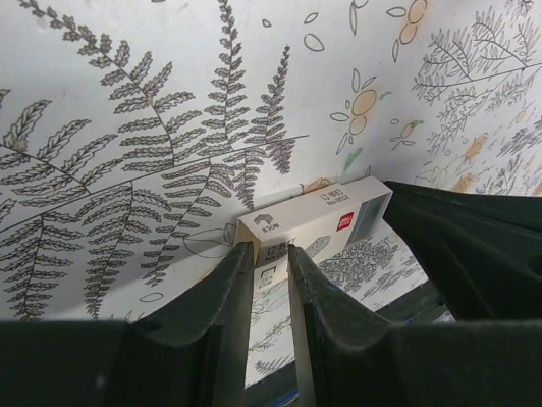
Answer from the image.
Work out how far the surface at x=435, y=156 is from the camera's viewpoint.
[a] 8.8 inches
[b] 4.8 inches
a
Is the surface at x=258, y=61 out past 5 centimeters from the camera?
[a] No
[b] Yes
b
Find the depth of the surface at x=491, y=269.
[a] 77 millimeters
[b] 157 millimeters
b
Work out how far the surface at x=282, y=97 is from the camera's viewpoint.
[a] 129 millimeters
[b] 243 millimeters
a
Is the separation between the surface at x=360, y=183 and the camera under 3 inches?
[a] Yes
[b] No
b
